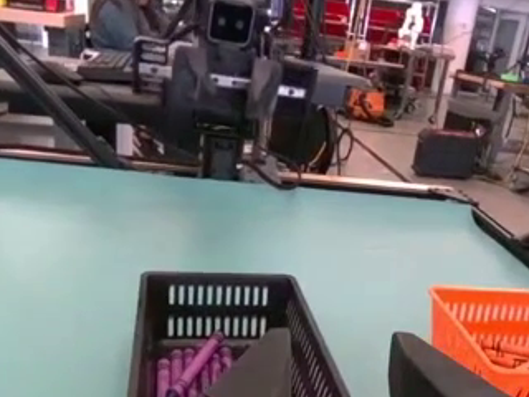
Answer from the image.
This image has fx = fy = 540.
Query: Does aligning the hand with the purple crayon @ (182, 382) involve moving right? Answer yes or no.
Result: no
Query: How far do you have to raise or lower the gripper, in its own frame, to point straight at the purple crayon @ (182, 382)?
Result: 118 mm down
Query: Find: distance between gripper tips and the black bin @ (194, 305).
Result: around 287 mm
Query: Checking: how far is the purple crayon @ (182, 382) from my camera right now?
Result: around 309 mm
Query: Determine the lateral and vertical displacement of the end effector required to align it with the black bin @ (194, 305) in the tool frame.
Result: 81 mm left; 108 mm down
